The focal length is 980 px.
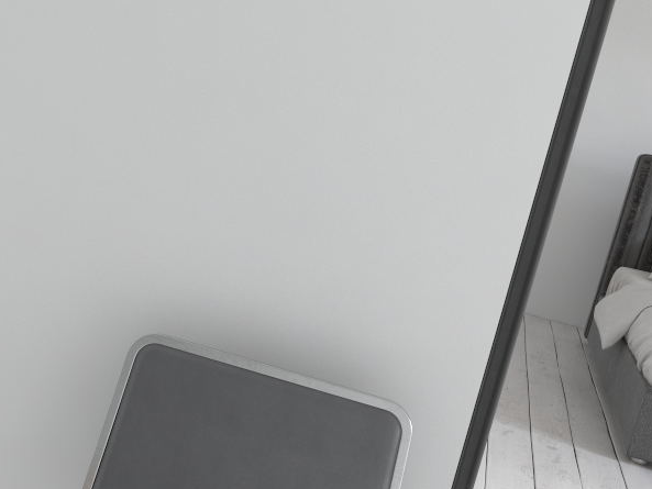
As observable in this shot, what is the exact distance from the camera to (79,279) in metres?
1.51

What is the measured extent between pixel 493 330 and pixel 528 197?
20 centimetres

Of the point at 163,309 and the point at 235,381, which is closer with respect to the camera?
the point at 235,381

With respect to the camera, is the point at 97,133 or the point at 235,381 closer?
the point at 235,381

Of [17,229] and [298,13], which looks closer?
[298,13]

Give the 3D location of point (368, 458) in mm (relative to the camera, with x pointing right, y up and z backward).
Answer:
(59, -293, -1324)

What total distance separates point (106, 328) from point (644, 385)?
2866 mm

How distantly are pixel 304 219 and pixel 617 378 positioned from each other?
3.42 meters

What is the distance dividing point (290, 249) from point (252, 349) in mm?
167

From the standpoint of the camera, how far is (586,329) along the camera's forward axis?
5.84m

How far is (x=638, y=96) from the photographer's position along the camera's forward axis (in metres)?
6.08

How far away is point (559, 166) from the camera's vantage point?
1.54 m

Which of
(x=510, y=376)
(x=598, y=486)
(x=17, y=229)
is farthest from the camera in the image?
(x=510, y=376)

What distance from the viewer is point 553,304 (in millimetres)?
6333

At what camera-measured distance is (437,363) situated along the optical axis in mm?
1426

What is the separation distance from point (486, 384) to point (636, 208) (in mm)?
4328

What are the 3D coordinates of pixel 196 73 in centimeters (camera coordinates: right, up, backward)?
(-19, 25, -144)

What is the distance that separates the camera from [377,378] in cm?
145

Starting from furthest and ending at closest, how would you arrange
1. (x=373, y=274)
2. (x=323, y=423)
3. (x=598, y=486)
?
(x=598, y=486) > (x=373, y=274) > (x=323, y=423)

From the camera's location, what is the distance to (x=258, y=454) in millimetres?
1343

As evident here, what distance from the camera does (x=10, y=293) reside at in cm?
154

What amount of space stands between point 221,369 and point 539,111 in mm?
566

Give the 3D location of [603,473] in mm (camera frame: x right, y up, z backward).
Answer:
(1042, -862, -3679)
